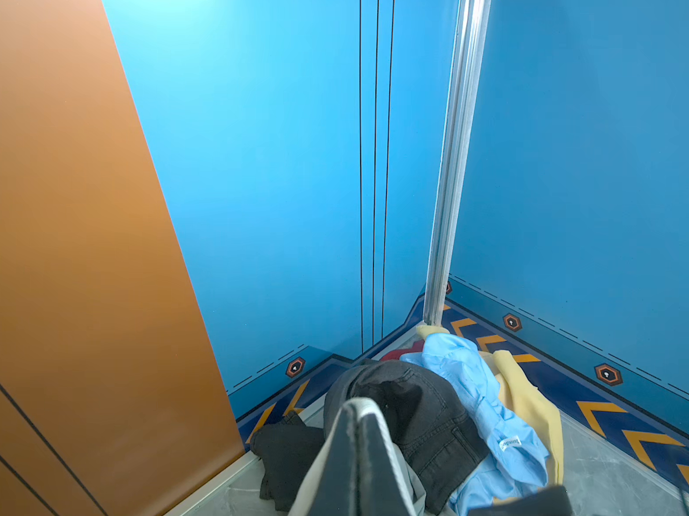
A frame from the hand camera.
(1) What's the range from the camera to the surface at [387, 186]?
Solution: Around 0.615 meters.
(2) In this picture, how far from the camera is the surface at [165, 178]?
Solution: Its depth is about 0.368 meters.
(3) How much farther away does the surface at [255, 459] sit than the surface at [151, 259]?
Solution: Looks like 0.203 meters.
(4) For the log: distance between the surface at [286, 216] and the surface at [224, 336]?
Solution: approx 0.209 meters
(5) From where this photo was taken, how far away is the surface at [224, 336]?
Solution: About 0.498 meters from the camera.
